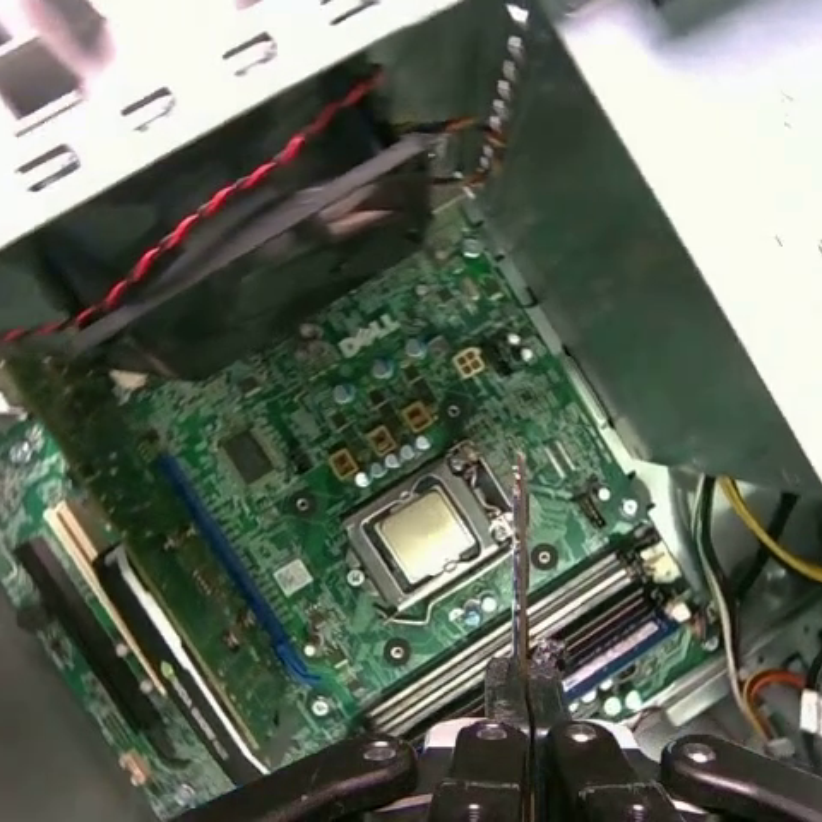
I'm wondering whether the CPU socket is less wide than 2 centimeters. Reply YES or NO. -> NO
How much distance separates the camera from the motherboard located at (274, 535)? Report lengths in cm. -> Roughly 28.6 centimeters
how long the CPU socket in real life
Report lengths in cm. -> Roughly 6.7 centimeters
